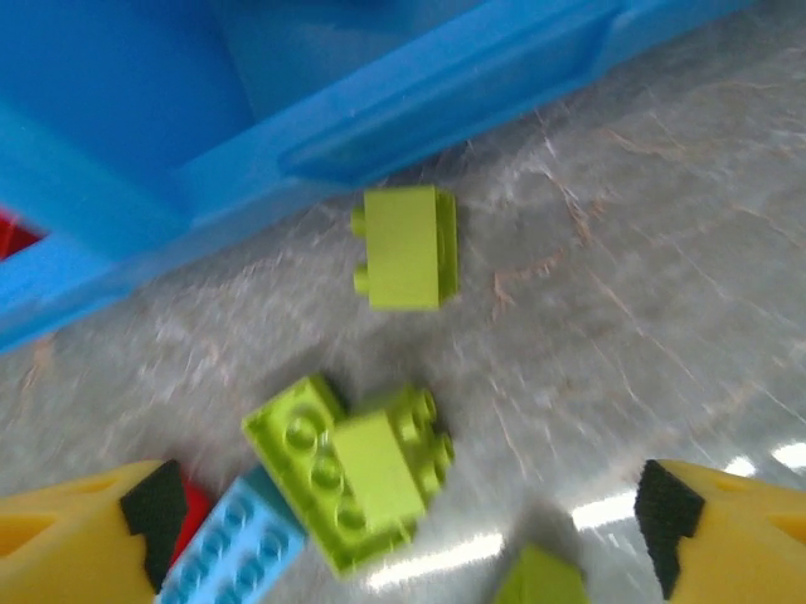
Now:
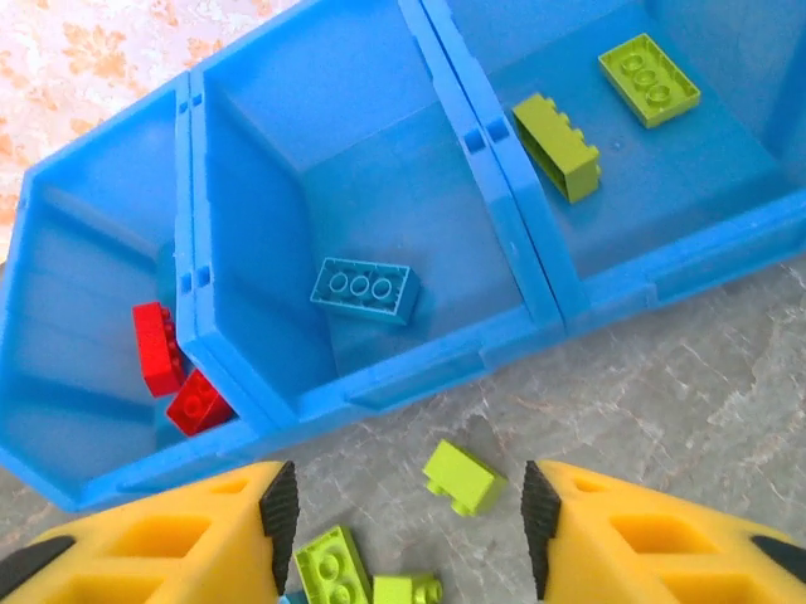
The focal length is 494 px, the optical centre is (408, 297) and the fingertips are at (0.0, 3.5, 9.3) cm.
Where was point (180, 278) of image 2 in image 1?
out of view
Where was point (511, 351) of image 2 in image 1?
[658, 25]
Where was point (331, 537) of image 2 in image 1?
[297, 394]
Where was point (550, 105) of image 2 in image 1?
out of view
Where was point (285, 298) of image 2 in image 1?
out of view
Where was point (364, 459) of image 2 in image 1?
[330, 265]
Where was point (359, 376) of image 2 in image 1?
[308, 112]
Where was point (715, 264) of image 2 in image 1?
out of view
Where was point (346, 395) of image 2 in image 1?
[286, 158]
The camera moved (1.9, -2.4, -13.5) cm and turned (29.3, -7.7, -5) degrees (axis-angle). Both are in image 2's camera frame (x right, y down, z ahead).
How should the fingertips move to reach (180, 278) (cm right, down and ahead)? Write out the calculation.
In image 1: out of view, so can't triangulate
Depth ~ 24.3 cm
Right of the camera = (x - centre x) * depth / focal length = (180 - 408) * 24.3 / 494 = -11.2 cm
Down from the camera = (y - centre y) * depth / focal length = (278 - 297) * 24.3 / 494 = -0.9 cm
From the fingertips = (right, down, depth) - fingertips = (-11.2, -0.9, 24.3) - (0.0, 3.5, 9.3) = (-11.2, -4.4, 15.0) cm
Between the fingers? no
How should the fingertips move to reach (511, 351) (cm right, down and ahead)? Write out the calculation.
In image 1: (658, 25)
Lens distortion: small
Without the rotation = (658, 25) rotated by (-29.3, 7.7, 5) degrees = (722, 316)
Parallax in x = 722 - 511 = 211 px
Pixels from centre = 722 - 408 = 314 px
Depth = (focal length * move right - pixels from centre * move ahead) / parallax = (494 * 1.9 - 314 * (-13.5)) / 211 = (938.6 - (-4239)) / 211 = 5177.6 / 211 = 24.5 cm
Right of the camera = (x - centre x) * depth / focal length = (511 - 408) * 24.5 / 494 = 5.1 cm
Down from the camera = (y - centre y) * depth / focal length = (351 - 297) * 24.5 / 494 = 2.7 cm
From the fingertips = (right, down, depth) - fingertips = (5.1, 2.7, 24.5) - (0.0, 3.5, 9.3) = (5.1, -0.8, 15.2) cm
Between the fingers? no
